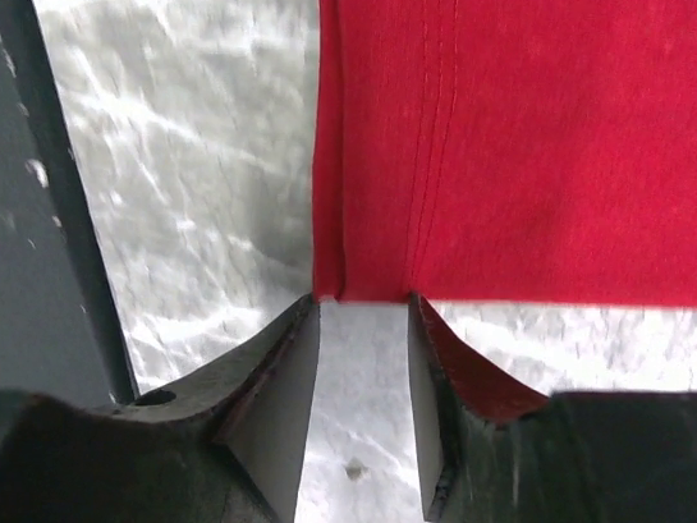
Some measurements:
the spot at pixel (514,453) distance to camera (mm):
45
deeper of the spot at pixel (269,209) and the spot at pixel (636,471):
spot at pixel (269,209)
camera range to the hem at (389,145) (mm):
124
the spot at pixel (105,114) z-depth (mm):
120
Euclidean distance the hem at (389,145) to the spot at pixel (514,453) (mm):
91
